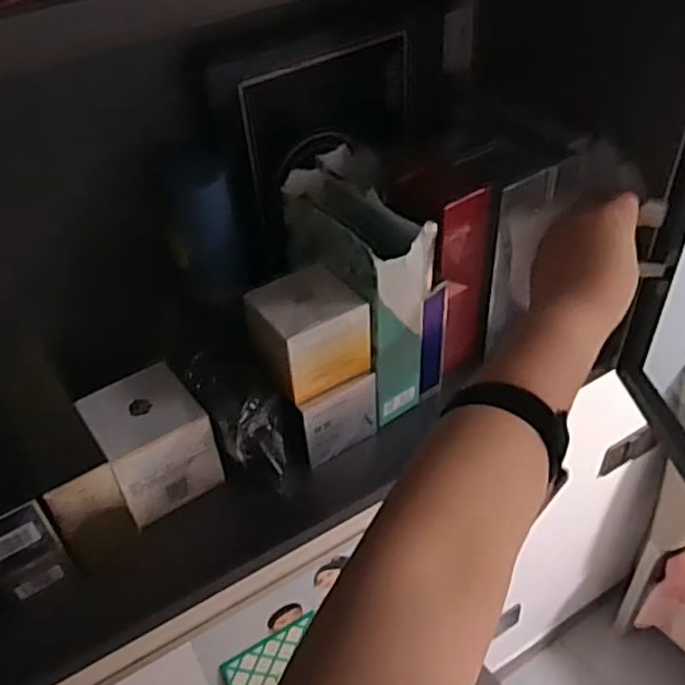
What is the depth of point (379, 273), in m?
0.524
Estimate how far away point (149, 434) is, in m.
0.489
